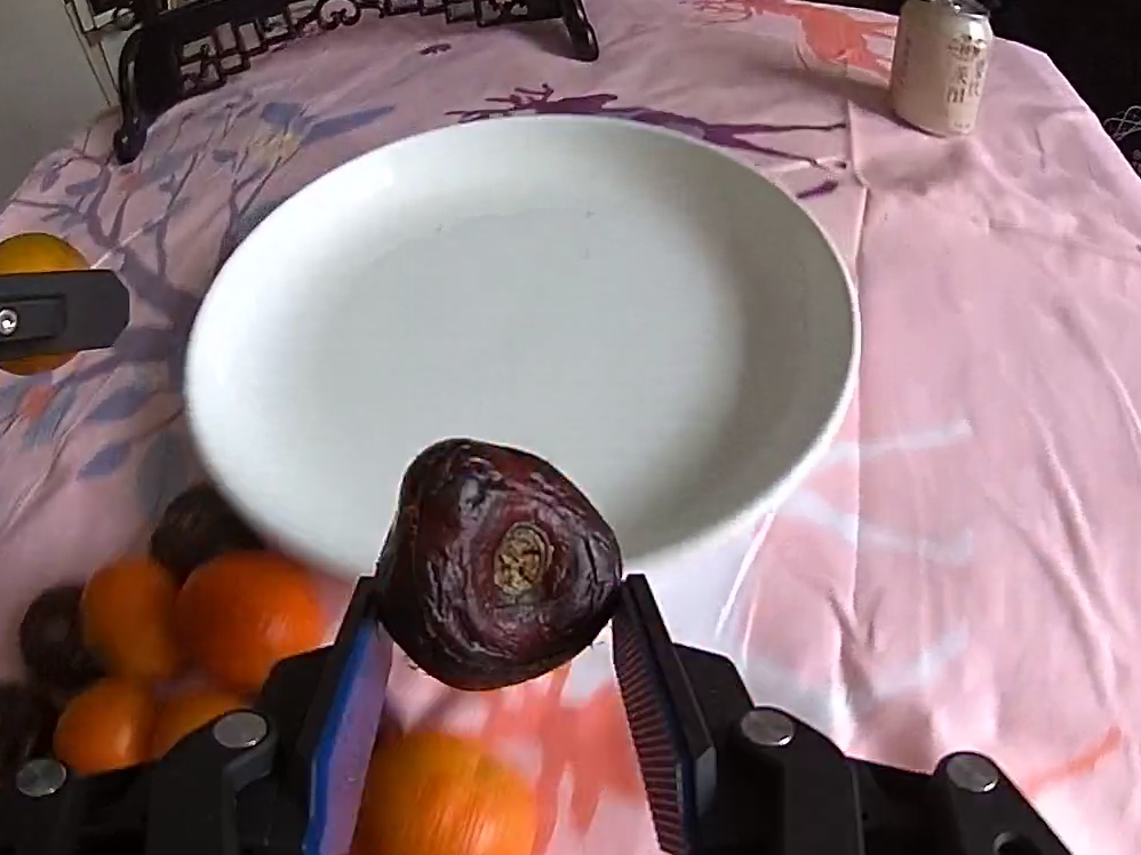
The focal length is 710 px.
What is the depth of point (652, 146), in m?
0.316
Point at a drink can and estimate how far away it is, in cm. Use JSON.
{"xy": [946, 30], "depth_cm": 31.3}
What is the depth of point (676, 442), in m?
0.235
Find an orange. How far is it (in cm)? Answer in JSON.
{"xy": [444, 820], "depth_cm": 13.9}
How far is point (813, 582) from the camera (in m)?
0.200
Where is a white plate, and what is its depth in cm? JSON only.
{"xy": [603, 298], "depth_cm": 28.4}
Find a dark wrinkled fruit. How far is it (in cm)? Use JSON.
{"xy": [501, 567], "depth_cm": 11.7}
